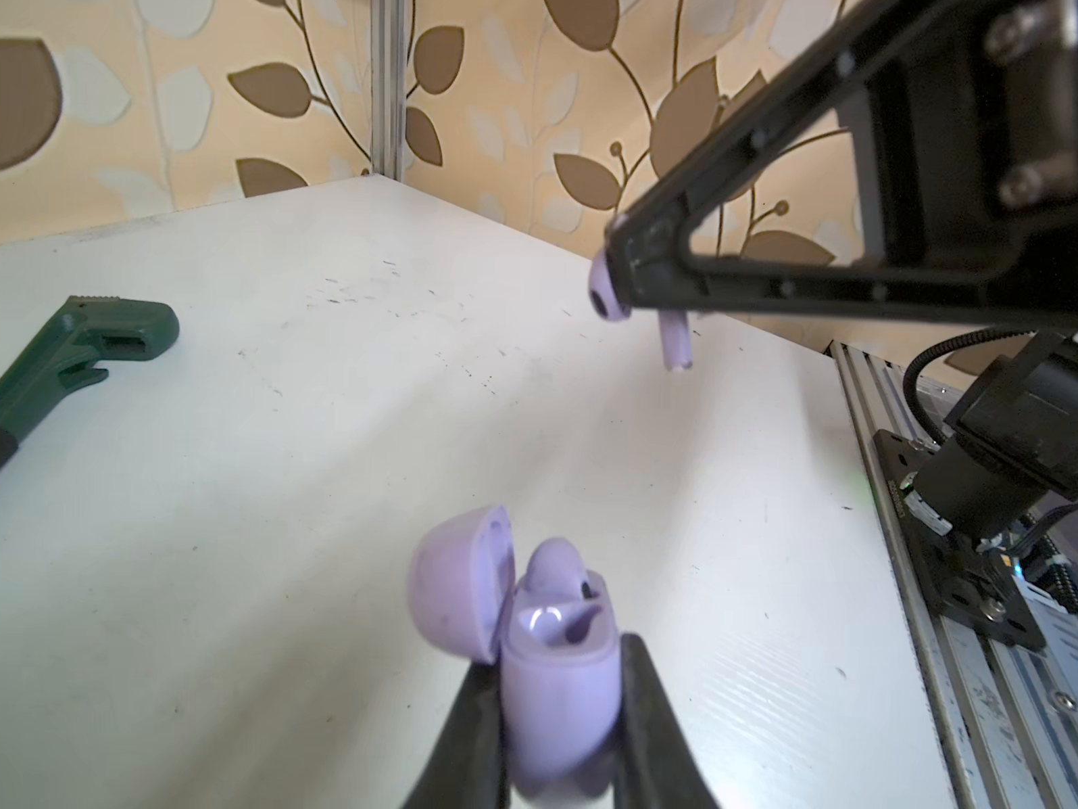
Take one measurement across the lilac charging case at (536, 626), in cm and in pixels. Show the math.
Real size ≈ 2.5 cm
Edges: (483, 663), (604, 581)
Apparent size = √((604 - 483)² + (663 - 581)²) = 146 px
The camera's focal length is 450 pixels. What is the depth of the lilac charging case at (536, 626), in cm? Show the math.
Distance from the camera = focal length · real size / apparent size = 450 · 2.5 / 146 = 7.7 cm
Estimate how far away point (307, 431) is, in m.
0.28
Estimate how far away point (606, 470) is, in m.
0.32
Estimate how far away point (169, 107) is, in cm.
44.7
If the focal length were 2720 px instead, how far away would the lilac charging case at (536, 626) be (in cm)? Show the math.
Distance from the camera = focal length · real size / apparent size = 2720 · 2.5 / 146 = 46.6 cm
